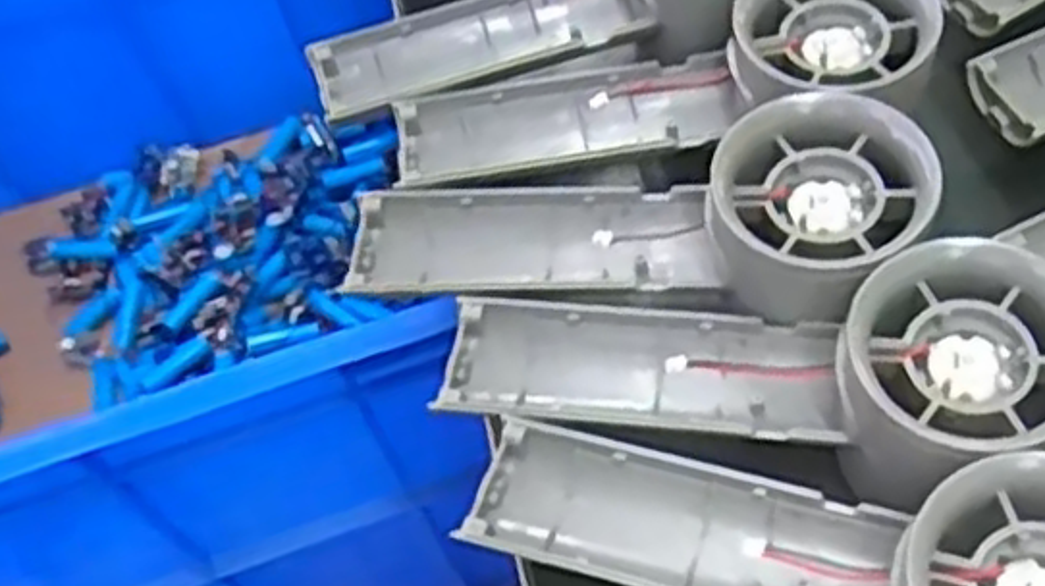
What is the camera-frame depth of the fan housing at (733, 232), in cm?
31.7
